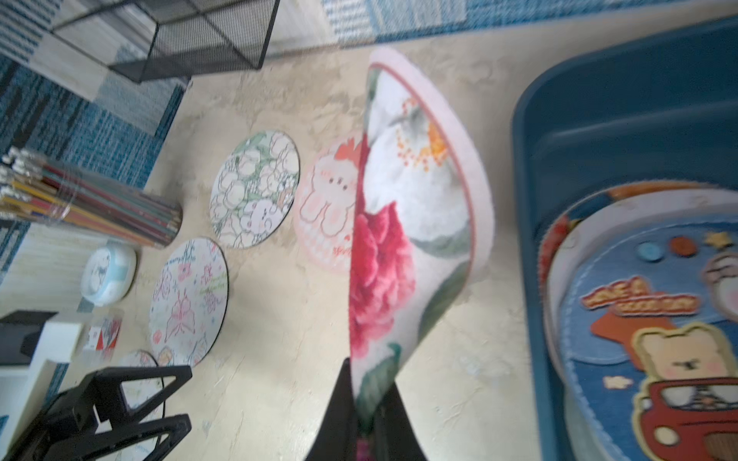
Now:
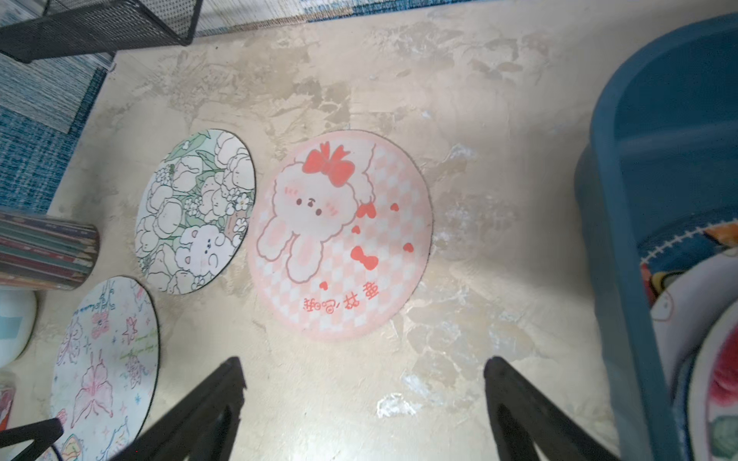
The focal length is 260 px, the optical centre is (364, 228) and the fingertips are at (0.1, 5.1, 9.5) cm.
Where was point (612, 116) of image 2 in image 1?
[523, 115]
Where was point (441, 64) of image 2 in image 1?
[437, 80]
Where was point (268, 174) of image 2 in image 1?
[309, 161]
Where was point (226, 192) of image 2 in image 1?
[278, 175]
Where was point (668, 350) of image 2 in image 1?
[569, 265]
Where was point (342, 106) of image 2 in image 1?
[364, 111]
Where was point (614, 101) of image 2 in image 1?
[525, 106]
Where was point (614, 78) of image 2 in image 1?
[528, 92]
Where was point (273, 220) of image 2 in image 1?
[312, 194]
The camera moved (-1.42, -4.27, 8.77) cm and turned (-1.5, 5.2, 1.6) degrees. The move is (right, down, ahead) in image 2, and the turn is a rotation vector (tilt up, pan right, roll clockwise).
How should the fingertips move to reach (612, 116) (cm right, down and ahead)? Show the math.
Match in image 1: (523, 115)
Lens distortion: small
Corrected for the turn = (523, 115) rotated by (1.5, -5.2, -1.6) degrees = (491, 109)
Shift in x = 491 - 612 = -121 px
Pixels from centre = 491 - 364 = 127 px
Depth = (focal length * move right - pixels from centre * move ahead) / shift = (260 * (-1.42) - 127 * 8.77) / (-121) = (-369.2 - 1113.79) / (-121) = -1482.99 / (-121) = 12.3 cm
Right of the camera ≈ 11.8 cm
Down from the camera ≈ -4.9 cm
From the fingertips = (right, down, depth) - fingertips = (11.8, -4.9, 12.3) - (0.1, 5.1, 9.5) = (11.7, -10.0, 2.8) cm
Would closing now pinch that exact spot? no
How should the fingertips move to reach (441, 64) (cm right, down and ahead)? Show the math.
Match in image 1: (437, 80)
Lens distortion: small
Corrected for the turn = (437, 80) rotated by (1.5, -5.2, -1.6) degrees = (409, 72)
Shift in x = 409 - 441 = -32 px
Pixels from centre = 409 - 364 = 45 px
Depth = (focal length * move right - pixels from centre * move ahead) / shift = (260 * (-1.42) - 45 * 8.77) / (-32) = (-369.2 - 394.65) / (-32) = -763.85 / (-32) = 23.9 cm
Right of the camera ≈ 7.1 cm
Down from the camera ≈ -14.1 cm
From the fingertips = (right, down, depth) - fingertips = (7.1, -14.1, 23.9) - (0.1, 5.1, 9.5) = (7.0, -19.2, 14.4) cm
Would closing now pinch that exact spot? no
